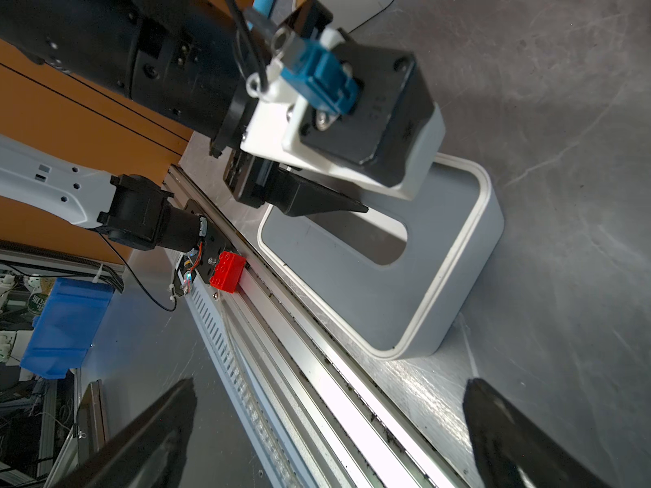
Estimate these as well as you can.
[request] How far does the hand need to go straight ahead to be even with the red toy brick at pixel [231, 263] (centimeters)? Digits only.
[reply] 25.3
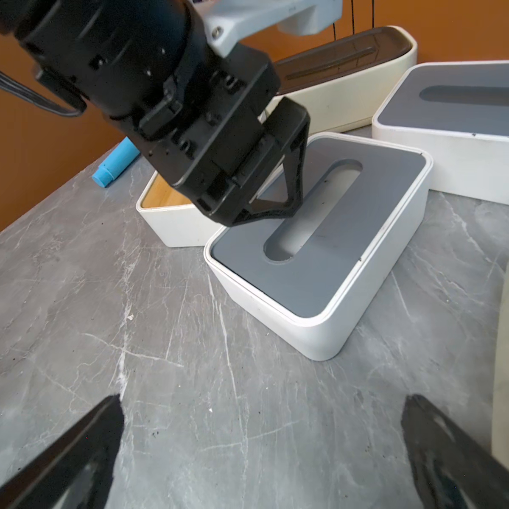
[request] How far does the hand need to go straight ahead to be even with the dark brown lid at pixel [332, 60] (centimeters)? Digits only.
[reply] 38.2
